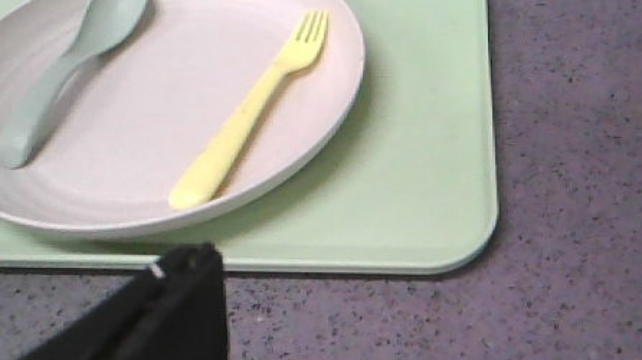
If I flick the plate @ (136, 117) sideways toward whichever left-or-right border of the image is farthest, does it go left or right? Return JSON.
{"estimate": "right"}
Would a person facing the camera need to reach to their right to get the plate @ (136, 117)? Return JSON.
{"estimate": "yes"}
